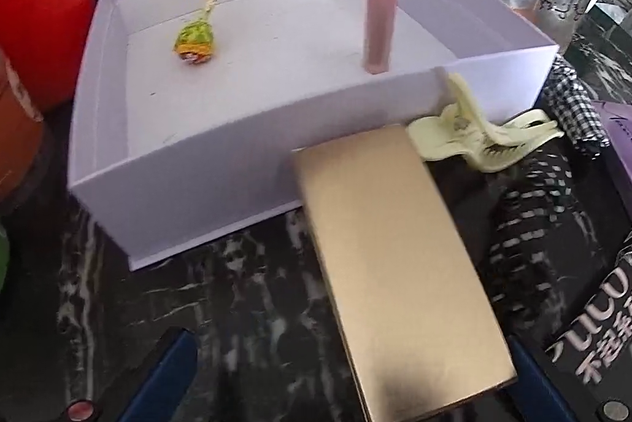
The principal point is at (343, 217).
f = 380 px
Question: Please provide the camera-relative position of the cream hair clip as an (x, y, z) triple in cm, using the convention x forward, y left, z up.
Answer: (14.6, -5.4, 3.7)

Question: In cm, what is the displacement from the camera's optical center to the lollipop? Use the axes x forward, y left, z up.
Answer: (19.9, 9.2, 11.2)

